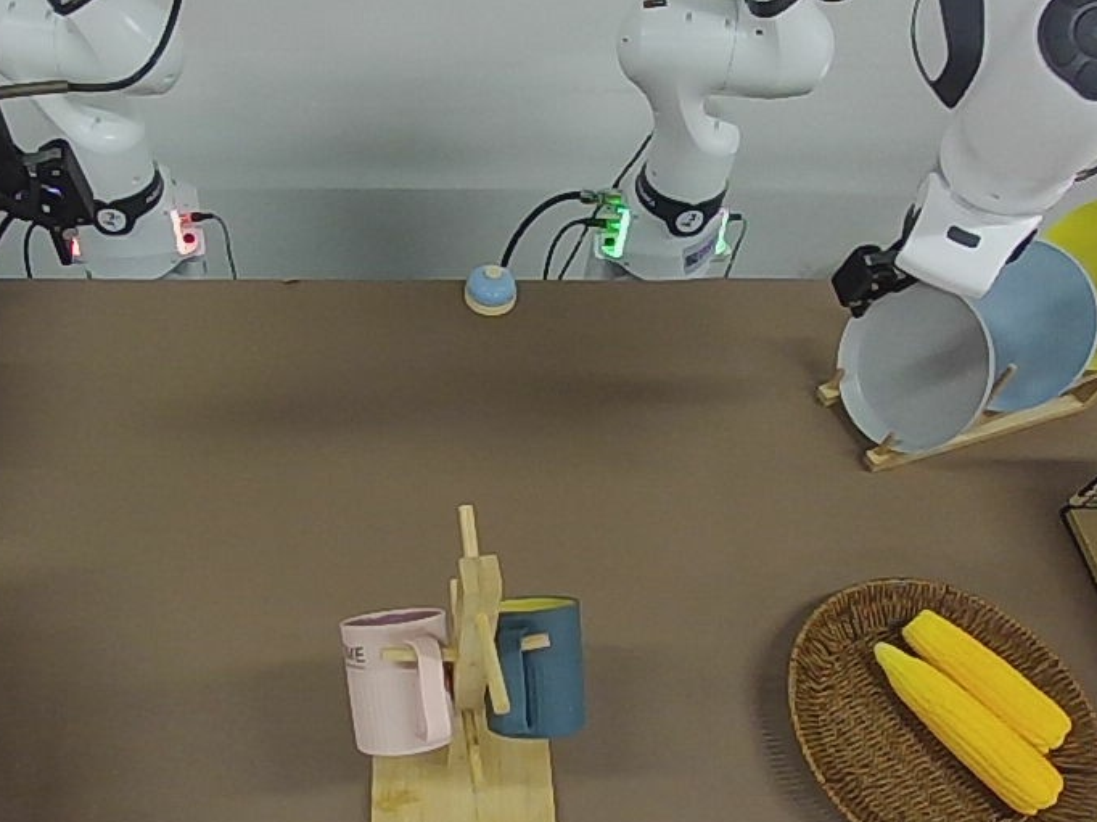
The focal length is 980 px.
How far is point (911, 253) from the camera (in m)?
0.712
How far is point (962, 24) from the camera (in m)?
0.637
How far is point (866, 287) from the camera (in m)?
0.826
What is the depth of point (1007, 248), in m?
0.696
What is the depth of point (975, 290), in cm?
70.1
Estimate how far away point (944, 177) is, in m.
0.697
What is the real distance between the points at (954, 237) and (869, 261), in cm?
10.7
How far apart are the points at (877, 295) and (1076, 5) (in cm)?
30.2
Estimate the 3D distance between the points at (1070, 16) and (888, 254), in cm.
25.2
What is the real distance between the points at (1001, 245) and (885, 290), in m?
0.147
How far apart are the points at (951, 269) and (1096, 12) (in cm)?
18.1
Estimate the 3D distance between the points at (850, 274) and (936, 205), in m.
0.129
